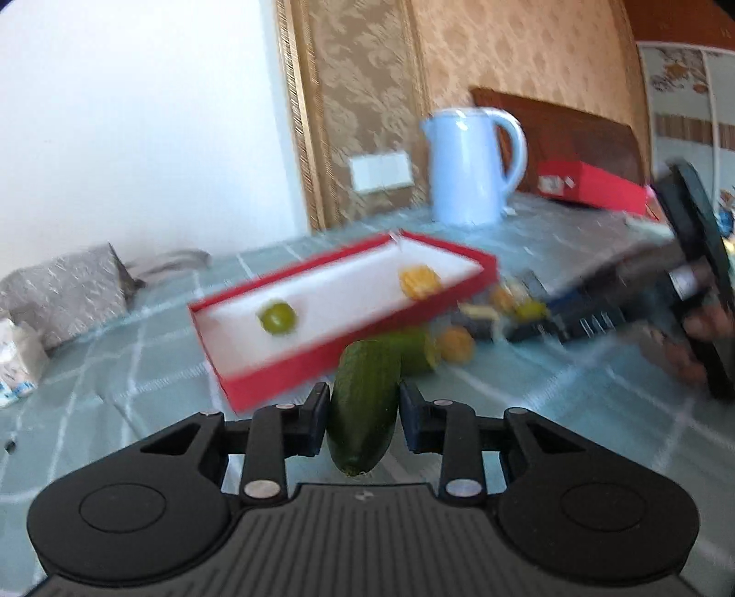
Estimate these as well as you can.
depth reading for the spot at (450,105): 94 cm.
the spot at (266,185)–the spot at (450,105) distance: 64 cm.
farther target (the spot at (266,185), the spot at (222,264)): The spot at (266,185).
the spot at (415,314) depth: 31 cm.
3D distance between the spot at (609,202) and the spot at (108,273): 106 cm.
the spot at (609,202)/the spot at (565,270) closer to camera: The spot at (565,270).
